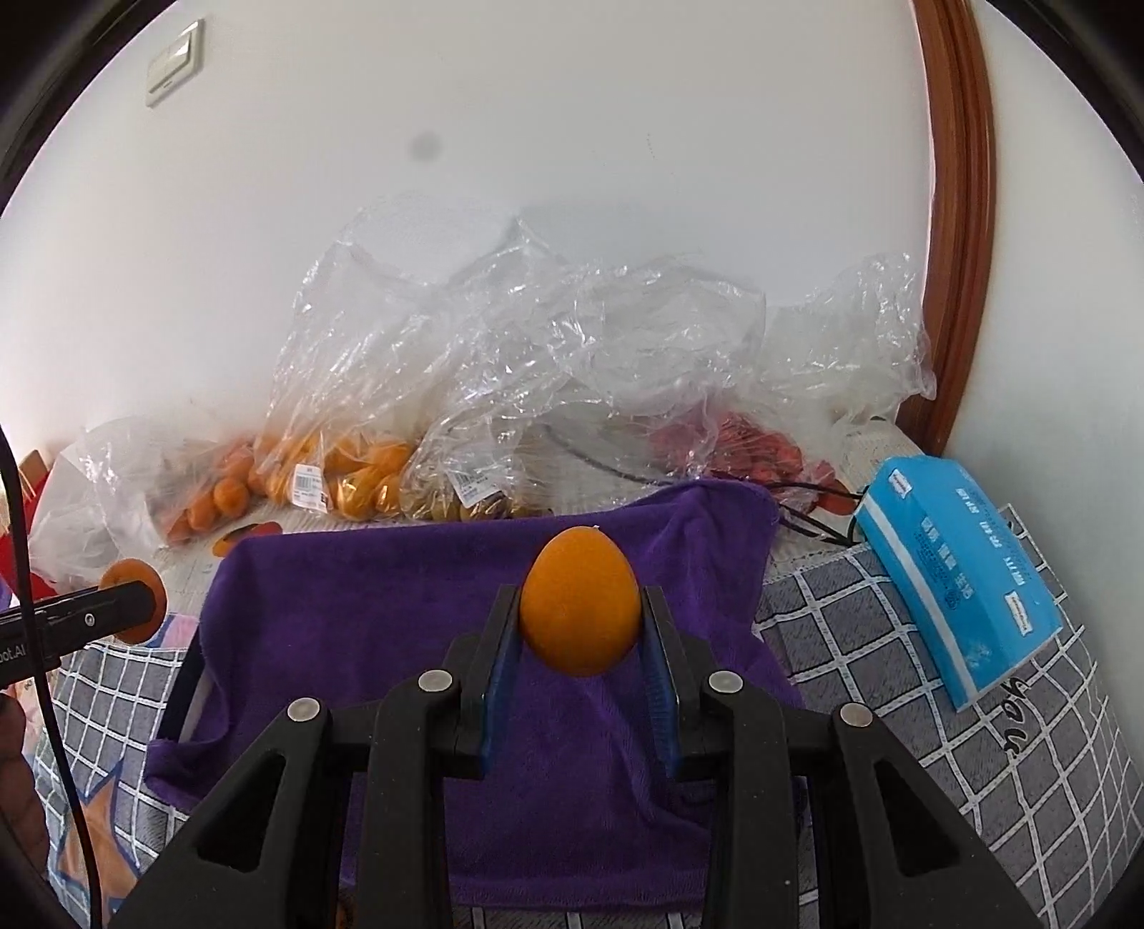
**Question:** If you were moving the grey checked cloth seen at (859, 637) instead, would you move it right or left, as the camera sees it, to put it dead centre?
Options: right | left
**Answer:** left

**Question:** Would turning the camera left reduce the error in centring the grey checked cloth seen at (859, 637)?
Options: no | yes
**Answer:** no

